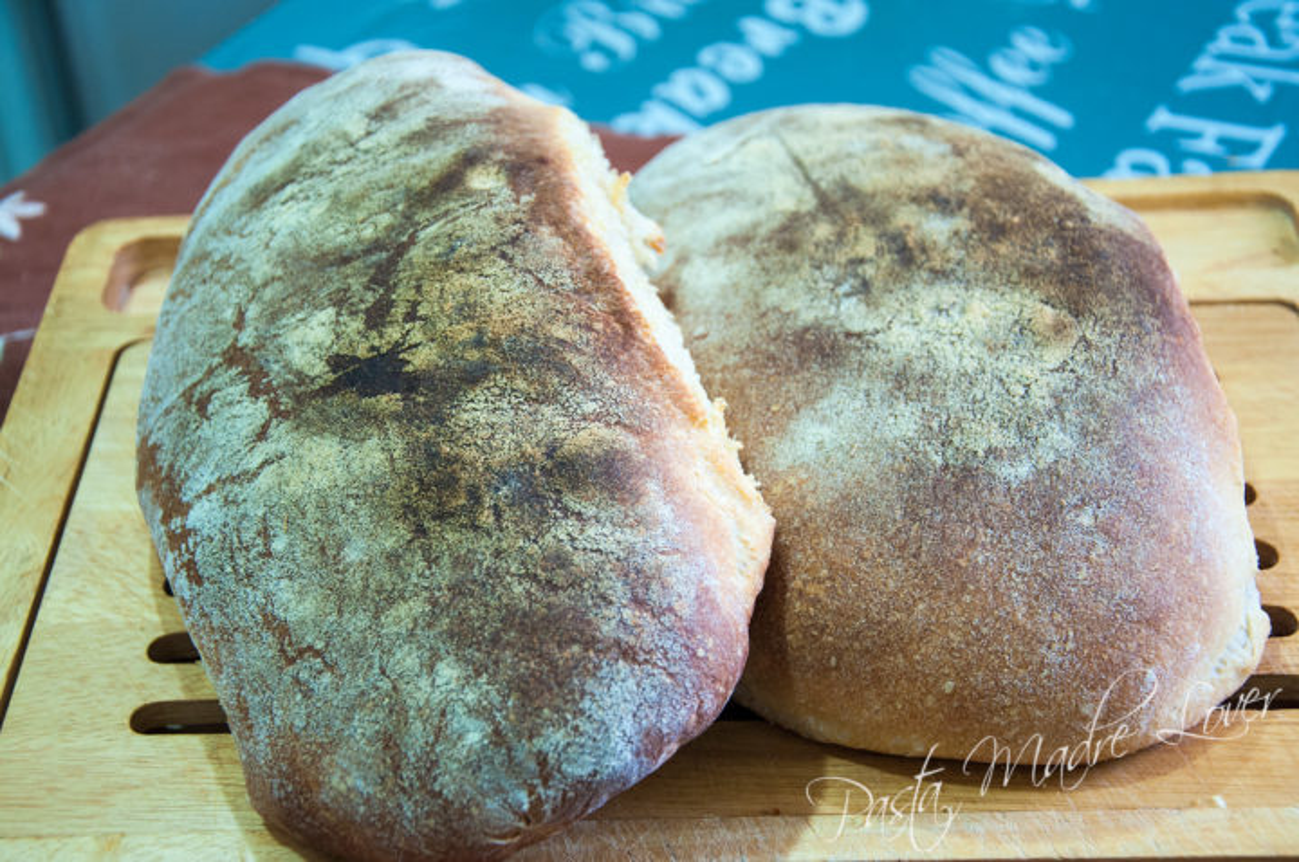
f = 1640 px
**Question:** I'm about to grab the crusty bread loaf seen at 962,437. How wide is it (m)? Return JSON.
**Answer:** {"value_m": 0.150}

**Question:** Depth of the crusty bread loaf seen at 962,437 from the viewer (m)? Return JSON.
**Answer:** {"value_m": 0.464}

